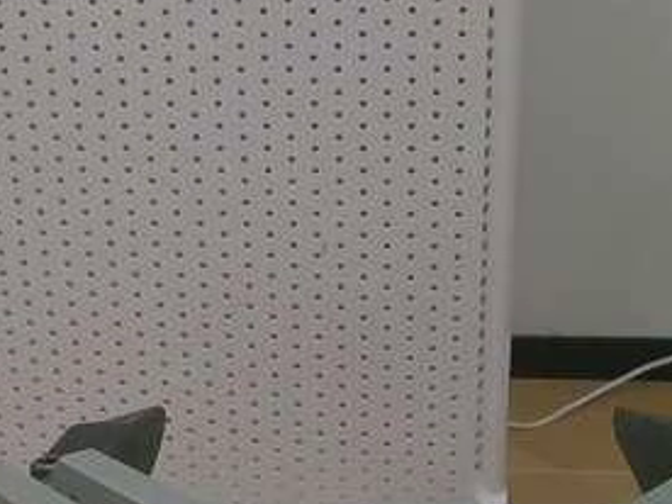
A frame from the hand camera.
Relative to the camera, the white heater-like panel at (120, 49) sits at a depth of 0.676 meters.
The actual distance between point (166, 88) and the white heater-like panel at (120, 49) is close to 0.042 meters.
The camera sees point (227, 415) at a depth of 0.756 meters.
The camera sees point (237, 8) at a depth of 0.660 meters.
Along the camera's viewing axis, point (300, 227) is 0.706 meters out.
